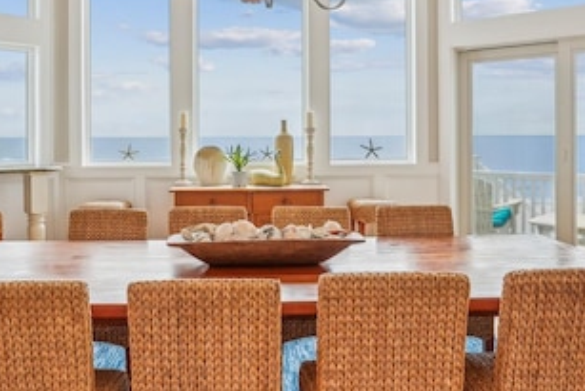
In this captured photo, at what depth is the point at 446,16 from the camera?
17.6 ft

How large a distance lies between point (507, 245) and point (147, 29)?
143 inches

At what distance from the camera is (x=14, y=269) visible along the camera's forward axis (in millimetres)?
2437

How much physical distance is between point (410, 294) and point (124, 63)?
13.9ft

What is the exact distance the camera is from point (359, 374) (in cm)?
185

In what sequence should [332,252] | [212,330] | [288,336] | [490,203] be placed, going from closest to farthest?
[212,330], [332,252], [288,336], [490,203]

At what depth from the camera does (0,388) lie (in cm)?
176

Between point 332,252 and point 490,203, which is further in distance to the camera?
point 490,203

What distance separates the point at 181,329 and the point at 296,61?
409 centimetres

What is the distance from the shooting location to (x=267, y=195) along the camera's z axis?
4.92 metres

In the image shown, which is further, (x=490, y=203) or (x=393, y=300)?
(x=490, y=203)

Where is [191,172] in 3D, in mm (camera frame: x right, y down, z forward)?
(-835, -195, 5423)

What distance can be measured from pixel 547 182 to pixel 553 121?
47 cm

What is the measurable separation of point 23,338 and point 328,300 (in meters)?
0.80

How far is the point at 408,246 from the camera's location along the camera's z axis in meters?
2.91

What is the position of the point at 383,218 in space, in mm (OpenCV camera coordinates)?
(461, 110, 3407)

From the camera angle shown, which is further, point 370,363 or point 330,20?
point 330,20

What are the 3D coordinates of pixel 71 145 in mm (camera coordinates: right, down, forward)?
(-1802, -408, 5312)

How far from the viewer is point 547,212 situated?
5.13 metres

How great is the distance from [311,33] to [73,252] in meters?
3.30

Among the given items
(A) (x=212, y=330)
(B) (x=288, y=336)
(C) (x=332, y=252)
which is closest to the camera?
(A) (x=212, y=330)

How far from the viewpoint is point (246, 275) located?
2.34m

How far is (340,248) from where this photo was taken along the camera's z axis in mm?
2473
